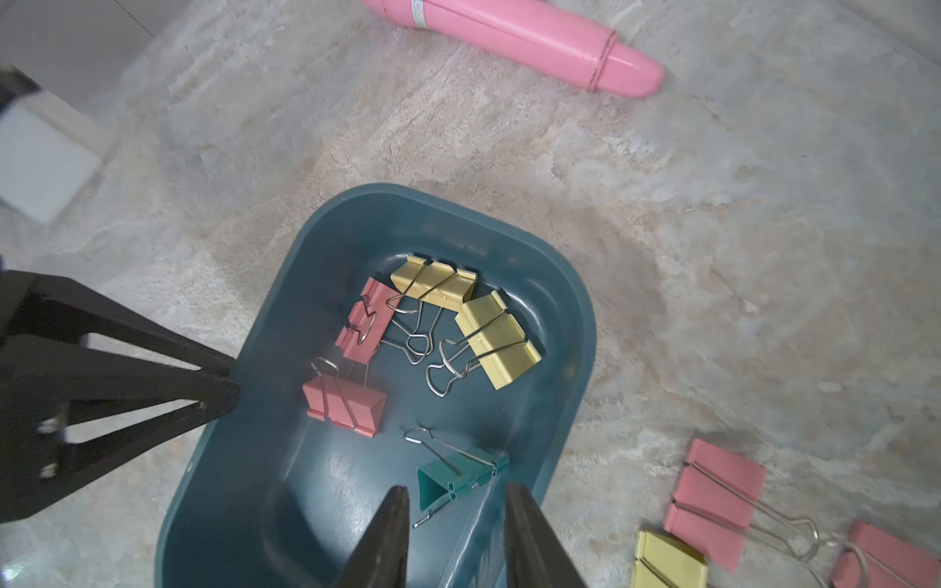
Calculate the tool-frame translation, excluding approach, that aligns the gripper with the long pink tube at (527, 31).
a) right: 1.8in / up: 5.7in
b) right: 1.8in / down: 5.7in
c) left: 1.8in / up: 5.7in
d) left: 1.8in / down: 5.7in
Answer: a) right: 1.8in / up: 5.7in
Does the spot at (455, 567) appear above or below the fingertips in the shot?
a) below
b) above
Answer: a) below
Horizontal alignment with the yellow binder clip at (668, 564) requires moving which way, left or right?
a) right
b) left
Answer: a) right
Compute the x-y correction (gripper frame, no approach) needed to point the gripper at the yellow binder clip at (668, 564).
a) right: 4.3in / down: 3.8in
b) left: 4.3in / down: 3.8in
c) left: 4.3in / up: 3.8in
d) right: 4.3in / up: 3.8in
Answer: a) right: 4.3in / down: 3.8in
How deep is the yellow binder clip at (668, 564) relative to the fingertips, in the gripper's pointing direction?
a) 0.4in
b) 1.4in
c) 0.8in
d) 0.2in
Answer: b) 1.4in
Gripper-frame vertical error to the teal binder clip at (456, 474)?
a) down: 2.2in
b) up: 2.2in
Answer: a) down: 2.2in
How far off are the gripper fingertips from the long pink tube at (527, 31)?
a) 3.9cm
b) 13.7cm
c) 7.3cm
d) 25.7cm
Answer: d) 25.7cm
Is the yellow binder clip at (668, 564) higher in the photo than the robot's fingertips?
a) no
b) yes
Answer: a) no
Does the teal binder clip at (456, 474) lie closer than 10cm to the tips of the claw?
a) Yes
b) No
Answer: a) Yes
